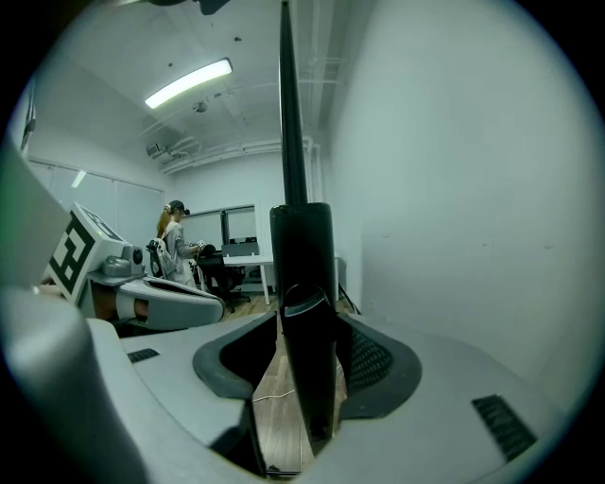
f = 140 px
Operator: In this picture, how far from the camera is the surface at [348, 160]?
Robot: 1.659 m
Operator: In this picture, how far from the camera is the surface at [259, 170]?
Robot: 2.692 m
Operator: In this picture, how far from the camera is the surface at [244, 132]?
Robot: 2.442 m
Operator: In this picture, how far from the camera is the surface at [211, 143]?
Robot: 2.475 m
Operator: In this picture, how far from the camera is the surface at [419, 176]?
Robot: 0.624 m
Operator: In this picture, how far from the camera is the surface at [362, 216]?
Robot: 1.478 m
